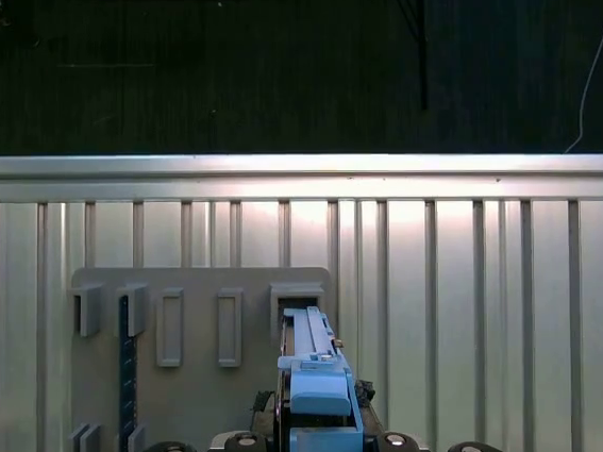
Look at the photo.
**Depth check: is pixel <128, 341> in front of pixel <438, 39> from the camera's point of view? Answer yes or no.**
Yes.

**Range to pixel <39, 344>? Tell me briefly.**
About 329 millimetres.

**What depth would a depth sensor at the camera report for pixel <272, 378>? Tell me briefly.**
328 millimetres, roughly.

**How far are pixel <214, 403> and pixel <272, 378> from each other? Tell me briefly.**
Roughly 51 millimetres in a straight line.

**the camera and pixel <28, 11> less than 2000 millimetres apart? Answer yes or no.**
Yes.

**Give the depth of pixel <467, 139> relative to the camera. Tell me briefly.**
It's about 1202 millimetres away.

**Depth reading at pixel <214, 403>? Tell me briefly.**
The camera is 327 millimetres from pixel <214, 403>.

